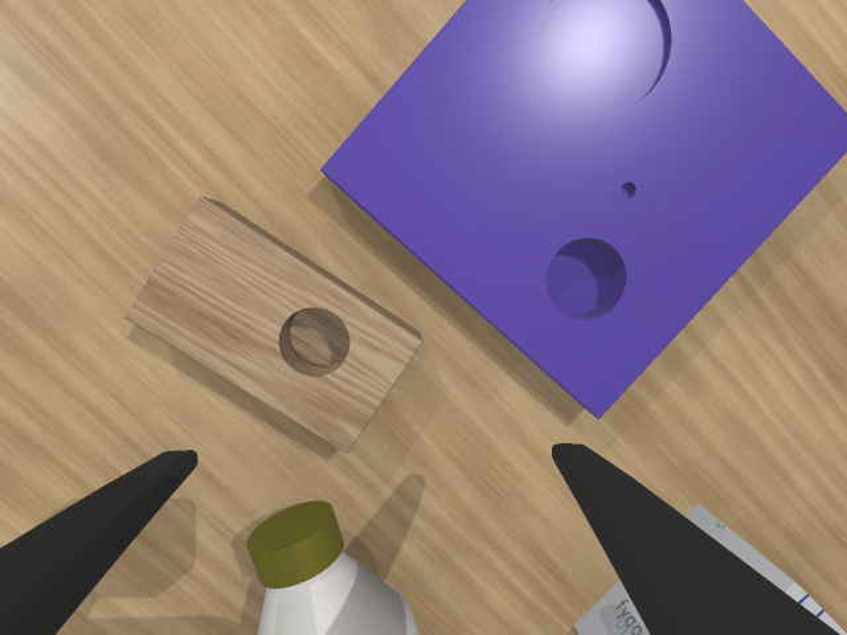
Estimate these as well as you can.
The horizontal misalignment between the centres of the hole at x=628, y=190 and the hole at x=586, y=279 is 0.034 m.
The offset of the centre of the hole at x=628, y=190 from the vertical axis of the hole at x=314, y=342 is 0.122 m.
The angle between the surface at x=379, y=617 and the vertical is 22 deg.
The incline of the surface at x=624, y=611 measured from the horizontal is 90 deg.
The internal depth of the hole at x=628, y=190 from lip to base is 0.004 m.
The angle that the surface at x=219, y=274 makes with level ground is 0 deg.
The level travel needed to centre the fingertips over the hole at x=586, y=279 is 0.083 m.
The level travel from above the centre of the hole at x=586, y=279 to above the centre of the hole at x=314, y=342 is 0.098 m.
